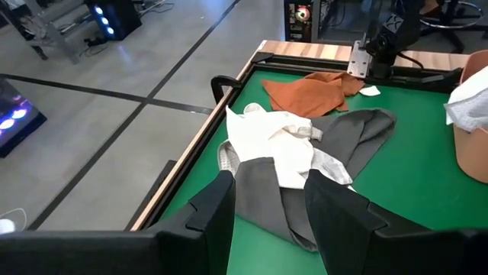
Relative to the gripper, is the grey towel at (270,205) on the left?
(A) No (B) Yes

(A) No

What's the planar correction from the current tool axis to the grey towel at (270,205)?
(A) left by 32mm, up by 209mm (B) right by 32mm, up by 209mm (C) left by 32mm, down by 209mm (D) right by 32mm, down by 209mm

(D) right by 32mm, down by 209mm

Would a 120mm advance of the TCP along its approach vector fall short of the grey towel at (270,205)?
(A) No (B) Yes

(B) Yes

